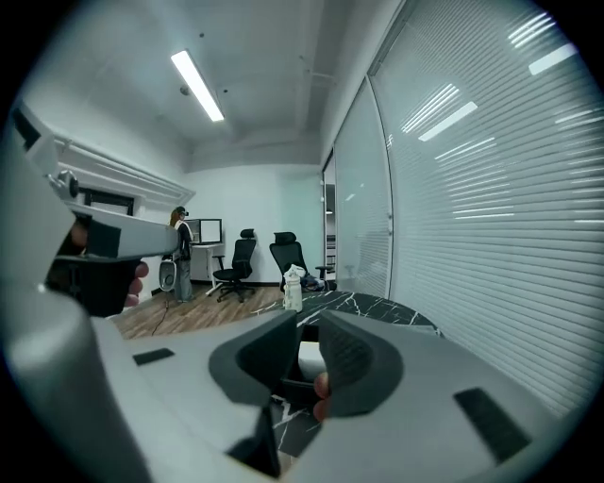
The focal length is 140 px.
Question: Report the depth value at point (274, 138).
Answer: about 2.83 m

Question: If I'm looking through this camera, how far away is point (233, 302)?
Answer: about 2.14 m

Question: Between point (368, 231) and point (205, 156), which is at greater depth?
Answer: point (205, 156)

